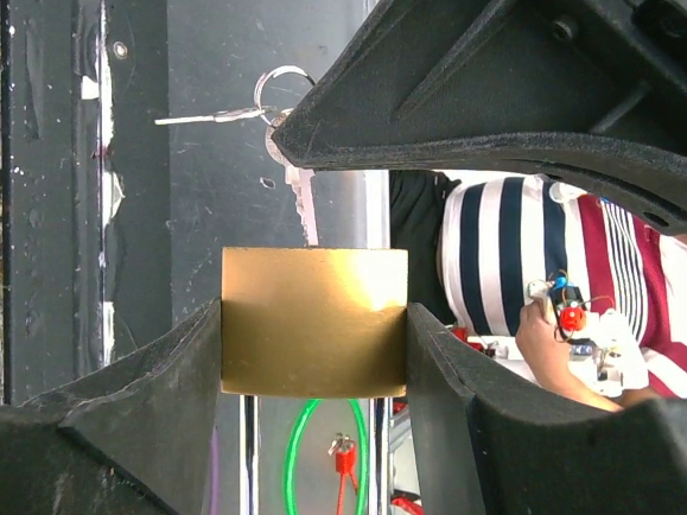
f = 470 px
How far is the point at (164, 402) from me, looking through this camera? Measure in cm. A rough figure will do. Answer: Approx. 8 centimeters.
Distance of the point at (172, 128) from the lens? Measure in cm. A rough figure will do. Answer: Approx. 40 centimeters.
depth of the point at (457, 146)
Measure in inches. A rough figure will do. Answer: Approx. 5 inches.
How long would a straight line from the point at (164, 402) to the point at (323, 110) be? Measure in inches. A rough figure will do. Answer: Approx. 3 inches.
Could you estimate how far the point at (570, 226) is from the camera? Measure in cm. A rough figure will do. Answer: Approx. 94 centimeters.
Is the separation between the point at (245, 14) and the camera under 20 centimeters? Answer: Nope.
